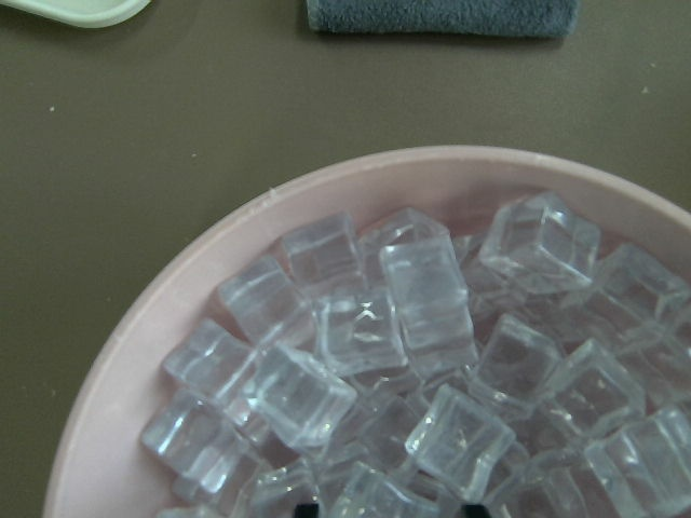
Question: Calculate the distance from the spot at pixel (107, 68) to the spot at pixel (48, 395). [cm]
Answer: About 15.6 centimetres

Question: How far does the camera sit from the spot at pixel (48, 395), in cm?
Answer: About 22.2 centimetres

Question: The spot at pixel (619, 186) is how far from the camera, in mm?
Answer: About 125 millimetres

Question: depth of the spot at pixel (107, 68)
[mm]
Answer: About 243 millimetres

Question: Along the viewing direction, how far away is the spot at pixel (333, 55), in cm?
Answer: About 23.8 centimetres

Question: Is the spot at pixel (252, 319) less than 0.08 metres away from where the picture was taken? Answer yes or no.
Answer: No

